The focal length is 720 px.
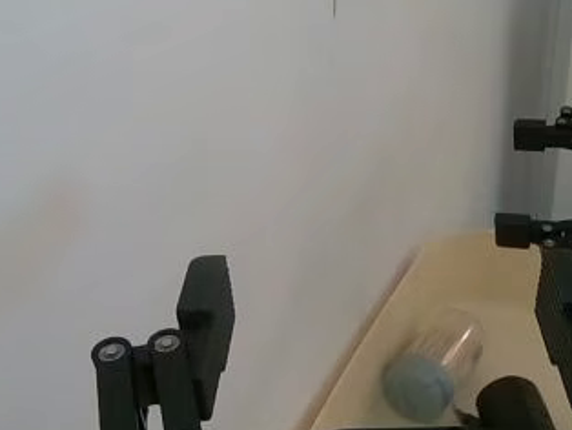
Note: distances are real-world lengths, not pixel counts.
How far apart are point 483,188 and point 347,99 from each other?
1.462 feet

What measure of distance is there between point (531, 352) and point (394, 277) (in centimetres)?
13.3

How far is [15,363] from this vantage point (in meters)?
0.25

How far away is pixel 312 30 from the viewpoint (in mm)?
398

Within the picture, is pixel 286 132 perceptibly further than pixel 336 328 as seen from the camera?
No

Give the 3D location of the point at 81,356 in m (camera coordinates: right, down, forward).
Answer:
(-0.076, 0.053, 0.277)

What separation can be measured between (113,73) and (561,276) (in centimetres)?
17.7

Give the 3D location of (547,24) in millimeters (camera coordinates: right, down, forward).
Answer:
(353, -257, 933)

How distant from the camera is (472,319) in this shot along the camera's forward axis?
1.991 feet

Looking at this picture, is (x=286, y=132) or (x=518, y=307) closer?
(x=286, y=132)

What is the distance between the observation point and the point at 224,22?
32.0 centimetres

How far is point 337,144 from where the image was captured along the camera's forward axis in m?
0.46

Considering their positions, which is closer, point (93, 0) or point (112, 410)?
point (112, 410)

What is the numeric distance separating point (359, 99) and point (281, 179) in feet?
0.36

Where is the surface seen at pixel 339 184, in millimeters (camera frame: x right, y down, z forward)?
(37, -20, 476)

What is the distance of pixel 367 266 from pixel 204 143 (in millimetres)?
254

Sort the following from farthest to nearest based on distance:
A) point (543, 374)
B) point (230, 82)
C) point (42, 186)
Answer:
point (543, 374) > point (230, 82) > point (42, 186)

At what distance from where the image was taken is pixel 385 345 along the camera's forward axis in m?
0.56

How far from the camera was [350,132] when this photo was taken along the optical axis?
47.4cm

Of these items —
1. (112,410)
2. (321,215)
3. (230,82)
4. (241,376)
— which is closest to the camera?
(112,410)

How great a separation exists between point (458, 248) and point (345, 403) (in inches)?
8.05

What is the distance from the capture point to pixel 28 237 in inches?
9.68

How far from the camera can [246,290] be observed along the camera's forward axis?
0.39 m
